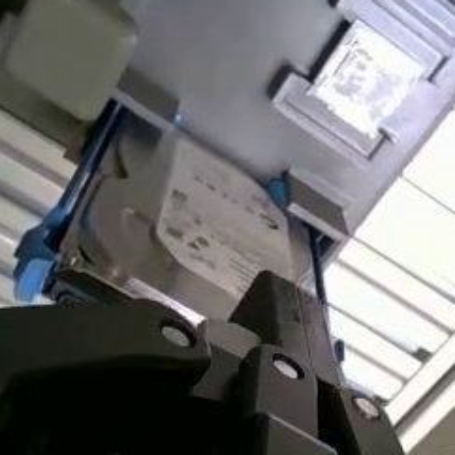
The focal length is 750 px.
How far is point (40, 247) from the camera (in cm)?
21.3
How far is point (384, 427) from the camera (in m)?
0.121
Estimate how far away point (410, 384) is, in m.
0.434
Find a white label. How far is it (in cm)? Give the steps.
Position in the image: (222, 226)
Edges: (168, 194), (290, 263)
Size in the image = √((290 − 168)² + (263 − 194)²) = 140 px
Physical size ≈ 5.7 cm
Distance = focal length × physical size / size in the image = 750 × 5.7 / 140 = 30.5 cm
